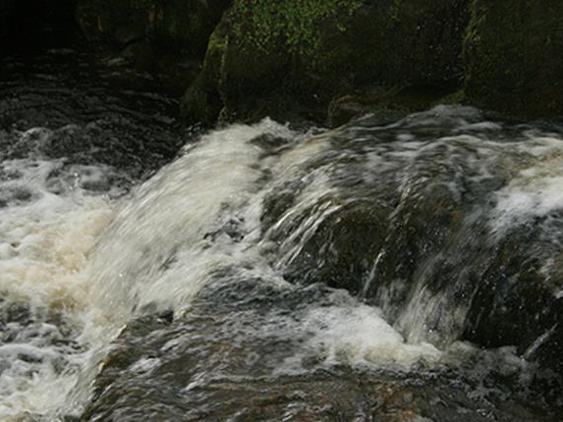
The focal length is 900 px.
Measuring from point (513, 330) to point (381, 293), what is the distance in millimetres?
809

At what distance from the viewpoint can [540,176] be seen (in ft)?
17.7

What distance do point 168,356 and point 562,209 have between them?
7.46 ft

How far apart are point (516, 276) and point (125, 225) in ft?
10.1

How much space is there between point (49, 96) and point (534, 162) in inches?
199

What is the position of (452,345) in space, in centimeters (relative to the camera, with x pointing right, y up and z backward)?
(89, -70, -469)

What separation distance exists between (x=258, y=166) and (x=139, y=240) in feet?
3.51

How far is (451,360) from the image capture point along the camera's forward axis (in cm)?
457

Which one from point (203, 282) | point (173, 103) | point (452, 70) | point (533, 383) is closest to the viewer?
point (533, 383)

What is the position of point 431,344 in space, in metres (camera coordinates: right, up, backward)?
(0.79, -0.70, -4.72)

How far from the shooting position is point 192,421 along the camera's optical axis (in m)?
4.06

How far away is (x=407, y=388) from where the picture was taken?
428 centimetres

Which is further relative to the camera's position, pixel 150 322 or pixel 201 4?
pixel 201 4

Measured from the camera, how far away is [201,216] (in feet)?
20.2

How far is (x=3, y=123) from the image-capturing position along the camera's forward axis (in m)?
8.41

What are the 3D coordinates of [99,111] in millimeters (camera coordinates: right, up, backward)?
(-1714, 941, -8558)

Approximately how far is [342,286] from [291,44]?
279 cm

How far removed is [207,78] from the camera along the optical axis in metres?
7.95

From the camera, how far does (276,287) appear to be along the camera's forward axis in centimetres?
525

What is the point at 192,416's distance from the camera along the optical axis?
410 centimetres

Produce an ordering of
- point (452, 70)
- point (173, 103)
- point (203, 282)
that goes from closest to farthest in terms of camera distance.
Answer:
point (203, 282)
point (452, 70)
point (173, 103)

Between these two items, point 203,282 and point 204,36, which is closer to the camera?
point 203,282

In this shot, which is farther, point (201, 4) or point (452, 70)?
point (201, 4)
